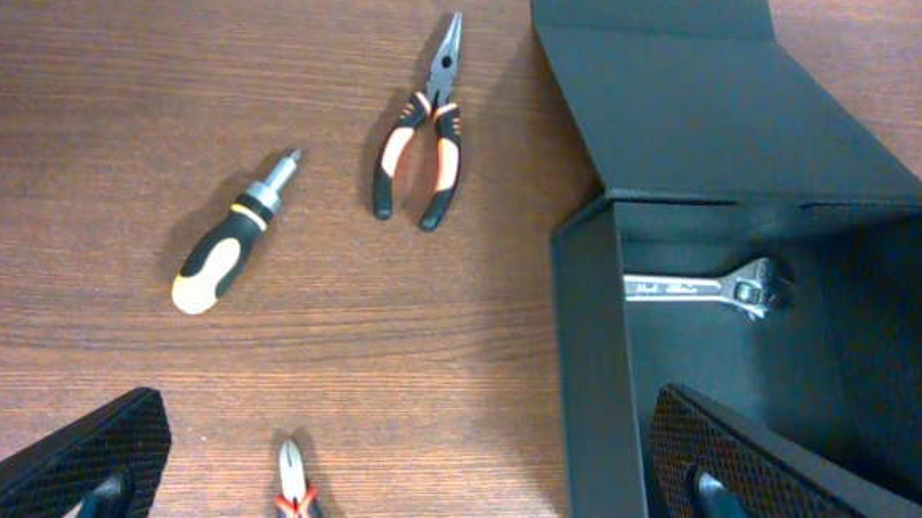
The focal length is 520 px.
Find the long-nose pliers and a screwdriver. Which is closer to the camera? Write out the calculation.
Long-nose pliers: pixel (431, 102), depth ≈ 35.1 cm
Screwdriver: pixel (214, 263), depth ≈ 29.1 cm
Compare the depths: 29.1 < 35.1
Answer: screwdriver
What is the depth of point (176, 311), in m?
0.311
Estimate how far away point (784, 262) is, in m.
0.365
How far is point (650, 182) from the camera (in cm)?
28.1
